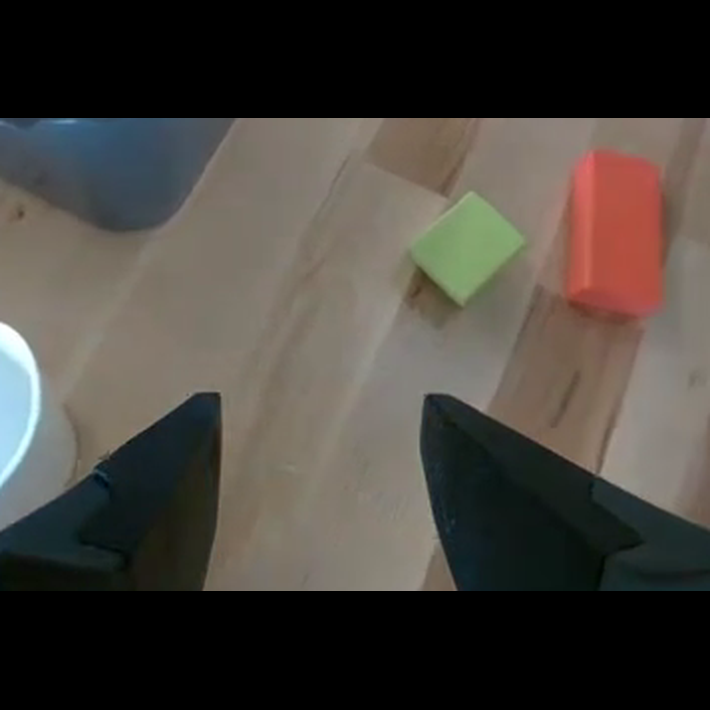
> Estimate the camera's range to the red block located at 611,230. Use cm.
Approximately 24.3 centimetres.
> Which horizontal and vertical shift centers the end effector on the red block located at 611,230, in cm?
Correction is 11.8 centimetres right and 0.3 centimetres up.
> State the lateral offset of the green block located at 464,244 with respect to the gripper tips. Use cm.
Just about 5.9 centimetres right.
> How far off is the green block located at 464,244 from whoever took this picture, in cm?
Its depth is about 23.5 centimetres.
